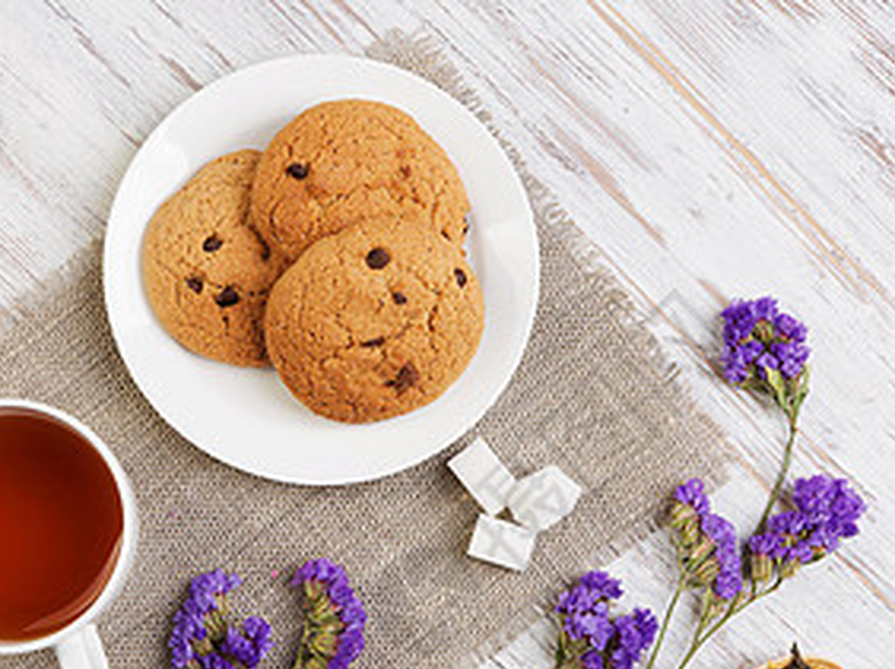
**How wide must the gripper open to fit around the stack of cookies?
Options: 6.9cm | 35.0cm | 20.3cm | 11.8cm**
11.8cm

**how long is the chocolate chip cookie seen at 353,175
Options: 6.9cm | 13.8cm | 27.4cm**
6.9cm

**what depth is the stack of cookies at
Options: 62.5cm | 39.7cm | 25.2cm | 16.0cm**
62.5cm

